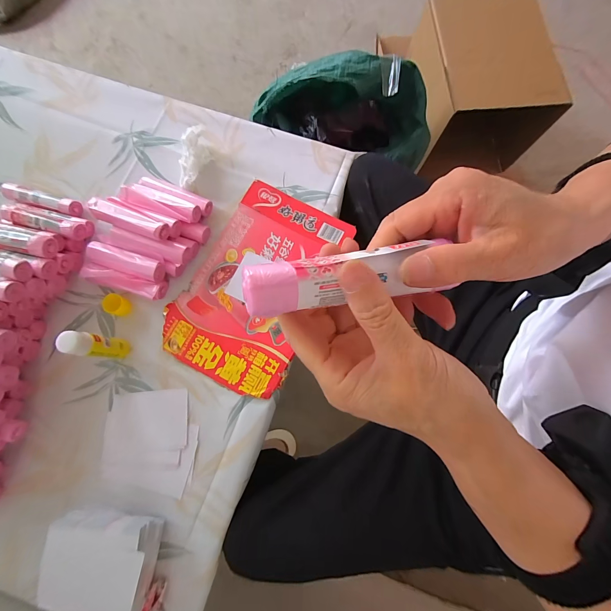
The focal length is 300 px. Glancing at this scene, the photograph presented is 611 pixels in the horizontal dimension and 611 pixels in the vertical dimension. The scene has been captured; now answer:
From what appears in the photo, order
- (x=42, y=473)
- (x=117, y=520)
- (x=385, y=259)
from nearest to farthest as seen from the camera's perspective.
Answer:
(x=385, y=259), (x=117, y=520), (x=42, y=473)

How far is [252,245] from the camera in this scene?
488mm

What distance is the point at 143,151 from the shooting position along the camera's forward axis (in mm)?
522

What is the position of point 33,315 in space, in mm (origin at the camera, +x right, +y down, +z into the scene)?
(-399, 15, 438)

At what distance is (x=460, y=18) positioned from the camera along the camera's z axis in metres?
0.704

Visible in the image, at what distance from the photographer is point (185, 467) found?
1.353 ft

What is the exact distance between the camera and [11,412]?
41.3cm

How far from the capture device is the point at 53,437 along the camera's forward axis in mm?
424

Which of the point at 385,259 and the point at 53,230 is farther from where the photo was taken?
the point at 53,230

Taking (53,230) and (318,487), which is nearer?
(318,487)

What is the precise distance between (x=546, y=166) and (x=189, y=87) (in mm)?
1200

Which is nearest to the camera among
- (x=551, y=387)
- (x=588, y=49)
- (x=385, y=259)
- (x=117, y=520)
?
(x=385, y=259)

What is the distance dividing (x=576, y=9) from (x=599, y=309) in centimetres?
153.9

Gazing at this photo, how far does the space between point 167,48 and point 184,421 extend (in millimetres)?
1299

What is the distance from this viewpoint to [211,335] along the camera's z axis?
1.497ft

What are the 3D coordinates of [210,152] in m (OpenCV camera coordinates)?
(-0.165, -0.267, 0.520)

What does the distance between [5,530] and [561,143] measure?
1580 millimetres

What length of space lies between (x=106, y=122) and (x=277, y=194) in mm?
338

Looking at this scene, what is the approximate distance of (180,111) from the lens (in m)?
0.541

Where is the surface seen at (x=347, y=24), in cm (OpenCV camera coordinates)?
(16.1, -106.8, 113.5)

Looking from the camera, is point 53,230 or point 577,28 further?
point 577,28

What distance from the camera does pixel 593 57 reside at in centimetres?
106.3

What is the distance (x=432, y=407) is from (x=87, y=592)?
0.455 metres
